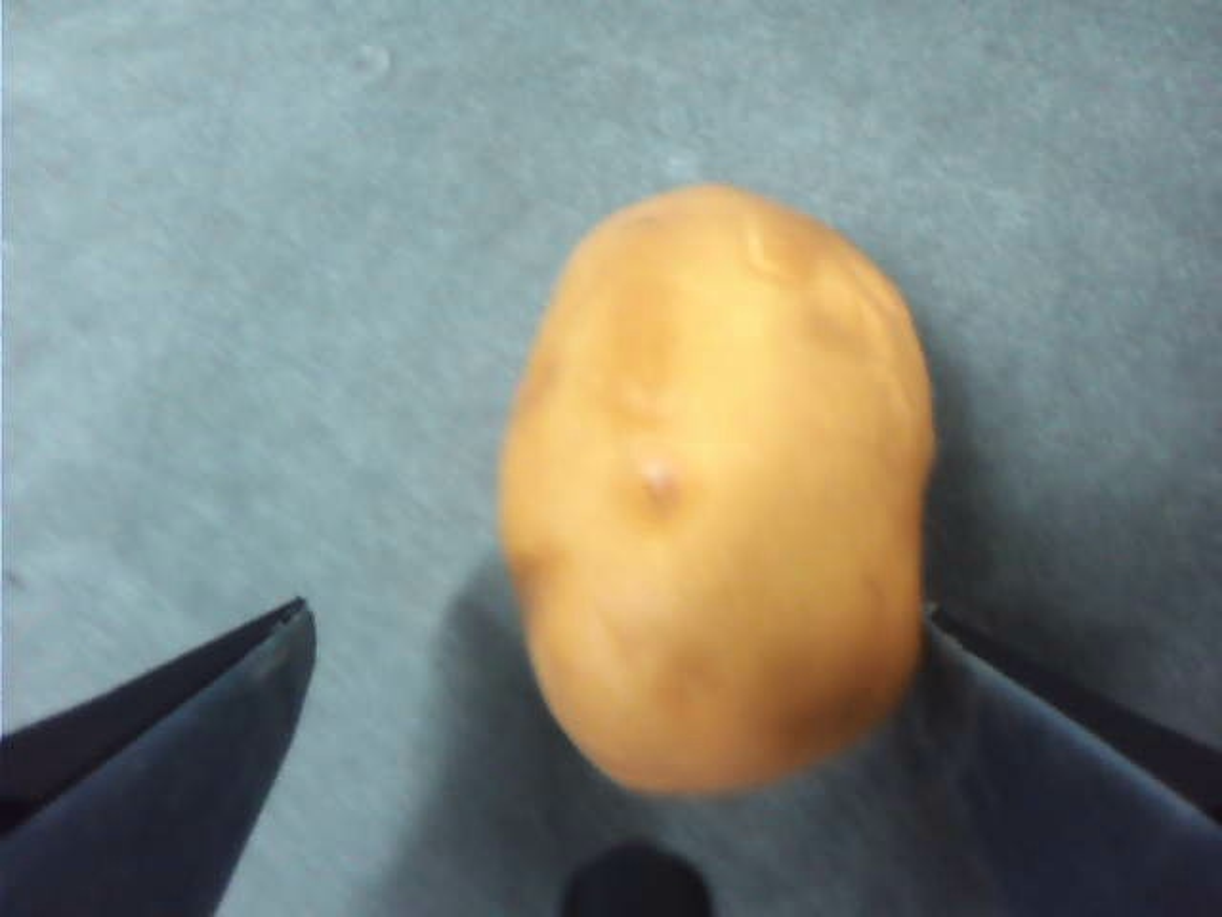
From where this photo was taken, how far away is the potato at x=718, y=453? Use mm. 101mm from the camera.
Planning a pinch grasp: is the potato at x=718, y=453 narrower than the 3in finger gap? yep
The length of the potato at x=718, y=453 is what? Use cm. It measures roughly 8cm.
